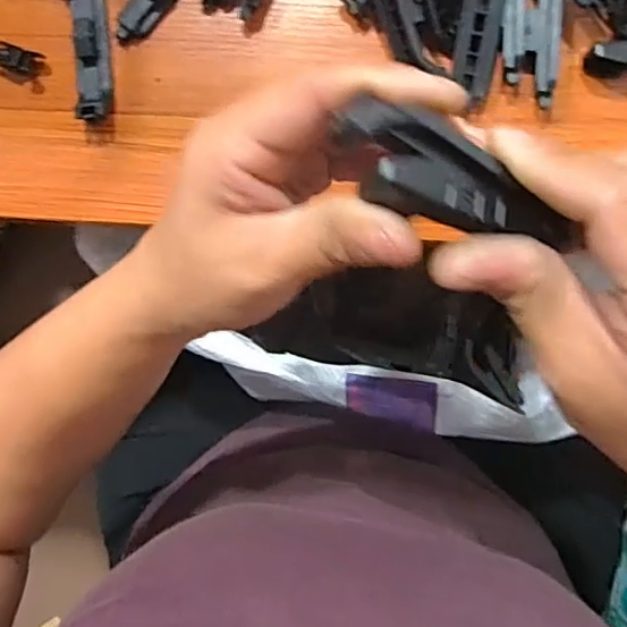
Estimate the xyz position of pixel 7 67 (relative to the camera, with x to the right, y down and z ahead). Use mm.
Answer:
(-156, -126, 308)

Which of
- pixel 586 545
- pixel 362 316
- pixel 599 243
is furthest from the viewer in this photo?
pixel 586 545

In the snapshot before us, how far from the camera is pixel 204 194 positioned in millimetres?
186

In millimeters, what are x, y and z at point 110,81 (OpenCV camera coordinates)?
(-102, -117, 306)

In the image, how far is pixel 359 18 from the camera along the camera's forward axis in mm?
298

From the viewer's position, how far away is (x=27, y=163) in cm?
31.1

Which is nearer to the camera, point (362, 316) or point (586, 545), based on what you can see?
point (362, 316)

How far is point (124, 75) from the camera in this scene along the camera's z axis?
1.005 feet

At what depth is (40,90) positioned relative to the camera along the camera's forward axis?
1.019ft

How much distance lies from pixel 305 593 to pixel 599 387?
0.400 ft

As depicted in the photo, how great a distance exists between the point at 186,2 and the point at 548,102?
0.181 meters

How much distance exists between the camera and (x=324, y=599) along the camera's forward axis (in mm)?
232

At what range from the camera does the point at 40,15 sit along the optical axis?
310mm

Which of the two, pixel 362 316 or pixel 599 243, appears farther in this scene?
pixel 362 316

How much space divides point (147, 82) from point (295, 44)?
0.076 metres

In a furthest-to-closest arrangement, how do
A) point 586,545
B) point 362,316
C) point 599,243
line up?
point 586,545 > point 362,316 > point 599,243

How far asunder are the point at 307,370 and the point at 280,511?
11.6 centimetres

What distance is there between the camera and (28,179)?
31.1 cm

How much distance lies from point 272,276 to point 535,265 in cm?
7.1

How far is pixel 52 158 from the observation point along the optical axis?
1.023 ft

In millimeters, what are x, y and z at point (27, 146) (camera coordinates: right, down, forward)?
(-145, -86, 312)

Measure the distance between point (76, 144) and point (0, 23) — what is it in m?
0.076
